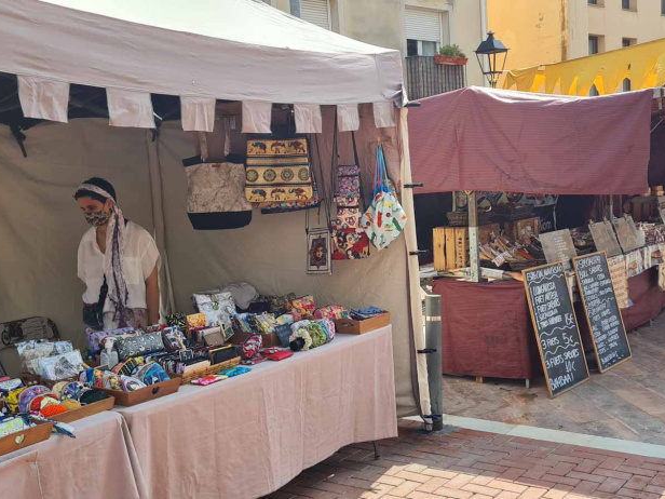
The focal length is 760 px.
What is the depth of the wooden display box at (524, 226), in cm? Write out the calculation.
Edges: (503, 231), (540, 226)
Real size ≈ 37.2 cm
Apparent size = √((540 - 503)² + (231 - 226)²) = 37 px
Distance from the camera = focal length · real size / apparent size = 760 · 37.2 / 37 = 764.1 cm
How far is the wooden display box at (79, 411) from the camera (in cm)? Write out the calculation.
Edges: (52, 420), (114, 400)
Real size ≈ 30.0 cm
Apparent size = √((114 - 52)² + (420 - 400)²) = 65 px
Distance from the camera = focal length · real size / apparent size = 760 · 30.0 / 65 = 350.8 cm
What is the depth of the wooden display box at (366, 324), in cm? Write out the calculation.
Edges: (336, 329), (390, 320)
Real size ≈ 37.3 cm
Apparent size = √((390 - 336)² + (329 - 320)²) = 55 px
Distance from the camera = focal length · real size / apparent size = 760 · 37.3 / 55 = 515.4 cm
